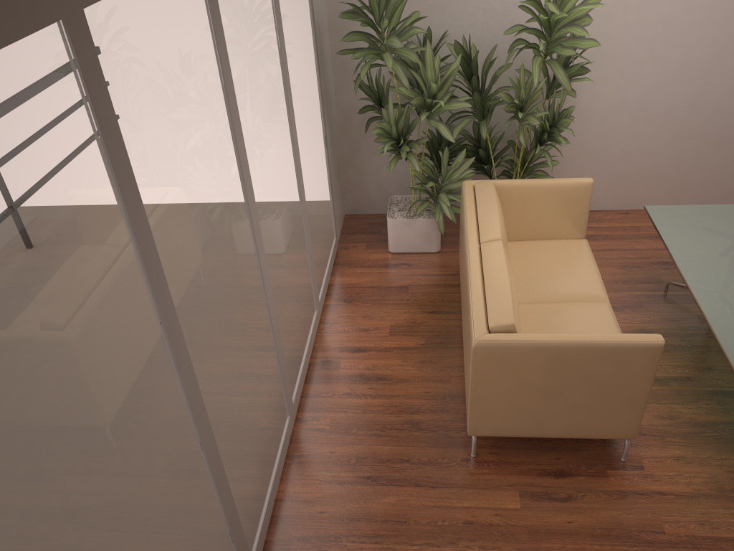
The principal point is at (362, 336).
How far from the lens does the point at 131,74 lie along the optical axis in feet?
5.66

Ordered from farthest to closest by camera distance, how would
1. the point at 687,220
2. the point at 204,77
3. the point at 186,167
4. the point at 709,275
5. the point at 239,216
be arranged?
the point at 687,220, the point at 709,275, the point at 239,216, the point at 204,77, the point at 186,167

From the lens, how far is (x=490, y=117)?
465 centimetres

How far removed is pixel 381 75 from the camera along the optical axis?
16.4 feet

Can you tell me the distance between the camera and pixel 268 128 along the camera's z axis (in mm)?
3120

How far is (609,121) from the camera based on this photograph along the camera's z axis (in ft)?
16.5

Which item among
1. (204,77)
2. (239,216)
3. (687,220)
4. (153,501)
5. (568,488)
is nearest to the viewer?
(153,501)

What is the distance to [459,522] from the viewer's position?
3.10 metres

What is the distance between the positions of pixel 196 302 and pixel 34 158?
0.92 metres

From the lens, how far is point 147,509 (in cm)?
183

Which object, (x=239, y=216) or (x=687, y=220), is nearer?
(x=239, y=216)

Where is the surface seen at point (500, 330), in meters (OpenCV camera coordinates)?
(0.65, -0.03, 2.99)

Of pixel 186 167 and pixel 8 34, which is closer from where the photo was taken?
pixel 8 34

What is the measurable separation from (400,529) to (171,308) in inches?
67.3

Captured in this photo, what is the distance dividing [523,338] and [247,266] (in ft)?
4.27

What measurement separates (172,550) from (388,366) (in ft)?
7.35

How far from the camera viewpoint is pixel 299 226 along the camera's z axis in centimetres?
385

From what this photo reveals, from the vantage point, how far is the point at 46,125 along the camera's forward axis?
1353mm

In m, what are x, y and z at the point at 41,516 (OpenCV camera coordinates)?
(-0.68, 0.38, 1.34)

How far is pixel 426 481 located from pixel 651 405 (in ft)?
4.64

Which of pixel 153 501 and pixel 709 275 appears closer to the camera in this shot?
pixel 153 501

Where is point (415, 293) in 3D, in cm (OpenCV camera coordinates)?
(39, -33, 470)

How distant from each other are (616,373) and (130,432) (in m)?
2.21
